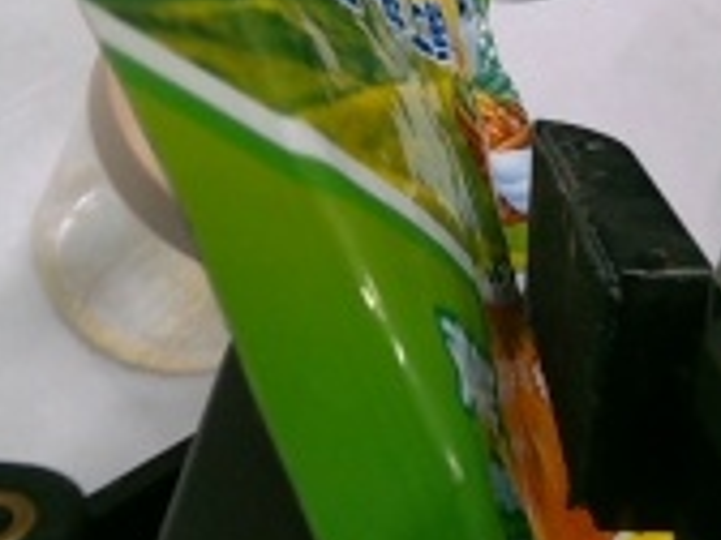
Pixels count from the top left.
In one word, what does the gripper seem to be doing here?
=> Grasping
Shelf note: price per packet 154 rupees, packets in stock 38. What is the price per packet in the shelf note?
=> The price per packet is 154 rupees.
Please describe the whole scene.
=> A shiny, mostly green packet with some orange and yellow printing is between the black jaws of a gripper. Behind it, a clear round container with a brownish-pink band rests on a pale surface. The picture is rather blurry.
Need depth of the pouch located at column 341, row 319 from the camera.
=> 2.2 inches
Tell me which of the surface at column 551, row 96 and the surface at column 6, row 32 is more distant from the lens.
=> the surface at column 551, row 96
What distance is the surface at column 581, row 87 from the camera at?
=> 15.8 inches
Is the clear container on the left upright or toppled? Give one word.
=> Upright
